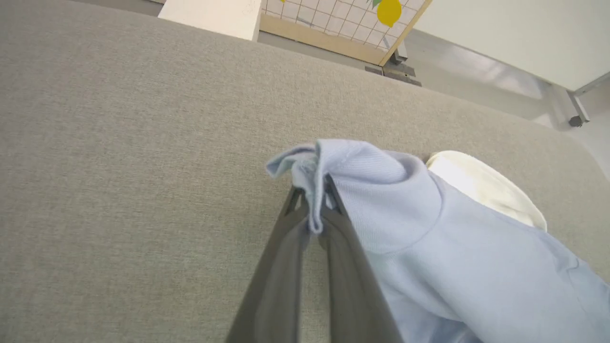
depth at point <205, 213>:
19 centimeters
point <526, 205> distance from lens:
30 centimeters
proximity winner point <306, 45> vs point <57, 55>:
Point <57, 55>
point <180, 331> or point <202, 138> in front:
Point <180, 331>
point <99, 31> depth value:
24 centimeters
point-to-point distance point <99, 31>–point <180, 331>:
31 centimeters
